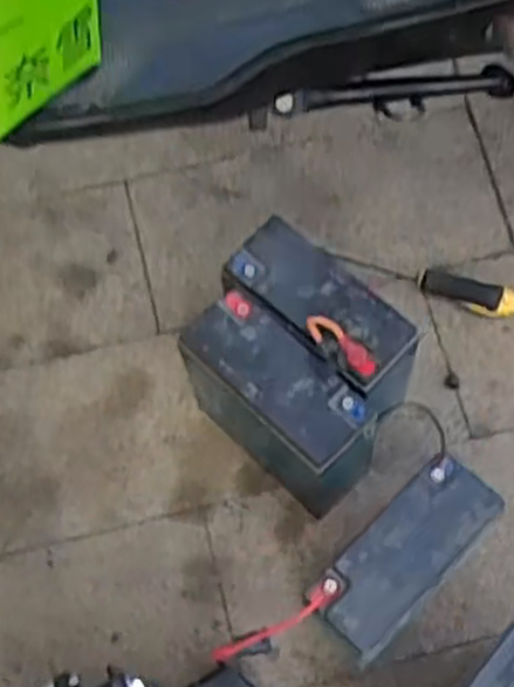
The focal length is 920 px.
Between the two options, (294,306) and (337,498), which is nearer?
(294,306)

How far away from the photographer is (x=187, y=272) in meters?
0.990

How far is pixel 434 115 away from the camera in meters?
1.050

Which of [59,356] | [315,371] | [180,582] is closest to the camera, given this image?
[315,371]

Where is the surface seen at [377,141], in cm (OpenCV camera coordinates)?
(13.5, -22.0, 104.4)

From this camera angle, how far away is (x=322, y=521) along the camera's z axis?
892 millimetres

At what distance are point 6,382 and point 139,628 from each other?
11.52 inches

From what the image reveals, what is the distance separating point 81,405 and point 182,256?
0.192 m

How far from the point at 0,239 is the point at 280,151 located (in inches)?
12.60

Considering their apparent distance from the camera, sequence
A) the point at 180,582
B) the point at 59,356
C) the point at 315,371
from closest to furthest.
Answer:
the point at 315,371 < the point at 180,582 < the point at 59,356

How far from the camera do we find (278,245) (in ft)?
2.734

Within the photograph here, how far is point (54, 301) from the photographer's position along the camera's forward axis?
1.020 meters

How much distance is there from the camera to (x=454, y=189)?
3.385ft

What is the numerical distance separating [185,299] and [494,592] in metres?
0.432

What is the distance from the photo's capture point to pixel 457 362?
3.129 ft

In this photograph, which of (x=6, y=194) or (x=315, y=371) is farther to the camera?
(x=6, y=194)

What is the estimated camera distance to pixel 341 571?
718 mm

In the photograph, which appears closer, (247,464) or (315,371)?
(315,371)

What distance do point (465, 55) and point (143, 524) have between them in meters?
0.525

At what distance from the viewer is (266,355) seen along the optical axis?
0.792 meters

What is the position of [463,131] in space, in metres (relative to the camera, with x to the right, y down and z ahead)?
(0.232, -0.234, 1.051)

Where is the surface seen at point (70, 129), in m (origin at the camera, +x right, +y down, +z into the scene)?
(-0.147, -0.168, 0.779)

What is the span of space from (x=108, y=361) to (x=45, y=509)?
6.42 inches
